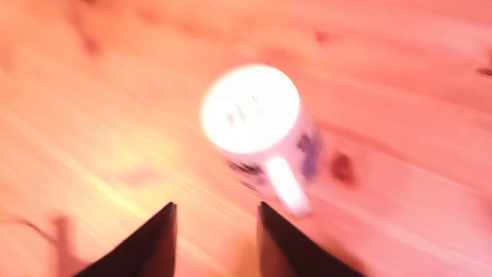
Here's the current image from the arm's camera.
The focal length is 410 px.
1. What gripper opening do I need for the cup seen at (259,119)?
About 2.7 inches.
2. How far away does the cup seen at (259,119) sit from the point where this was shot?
The cup seen at (259,119) sits about 11.4 inches away.
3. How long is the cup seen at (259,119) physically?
I'd say 4.5 inches.
